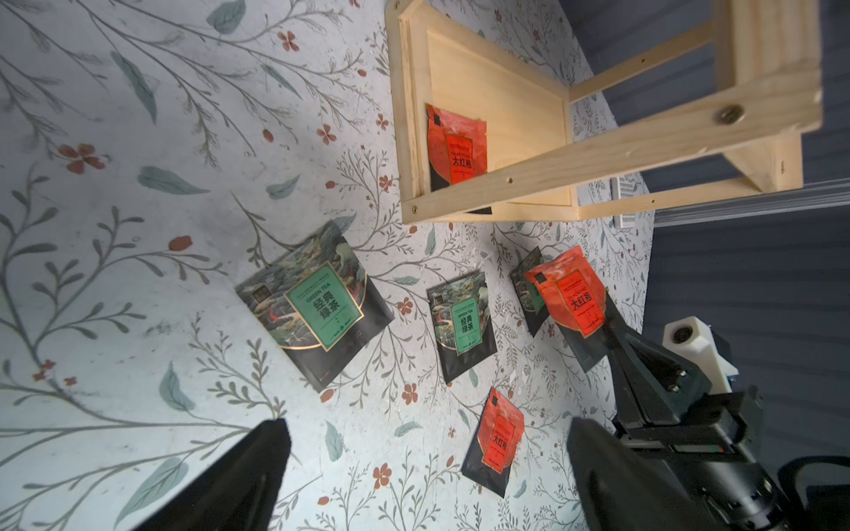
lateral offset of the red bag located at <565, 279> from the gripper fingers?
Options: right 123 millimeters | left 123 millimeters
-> right 123 millimeters
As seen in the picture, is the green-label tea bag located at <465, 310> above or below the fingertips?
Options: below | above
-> above
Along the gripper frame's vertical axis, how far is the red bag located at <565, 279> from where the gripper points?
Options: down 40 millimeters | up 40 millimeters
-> down 40 millimeters
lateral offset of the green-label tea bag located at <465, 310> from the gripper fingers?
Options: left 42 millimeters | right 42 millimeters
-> right 42 millimeters
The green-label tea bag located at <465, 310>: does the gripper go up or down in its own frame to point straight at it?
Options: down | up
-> down
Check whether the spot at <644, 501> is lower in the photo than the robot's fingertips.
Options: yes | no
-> yes
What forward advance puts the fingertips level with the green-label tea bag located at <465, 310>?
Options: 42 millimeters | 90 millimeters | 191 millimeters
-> 191 millimeters
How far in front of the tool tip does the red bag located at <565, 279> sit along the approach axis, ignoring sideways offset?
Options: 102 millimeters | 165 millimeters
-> 165 millimeters
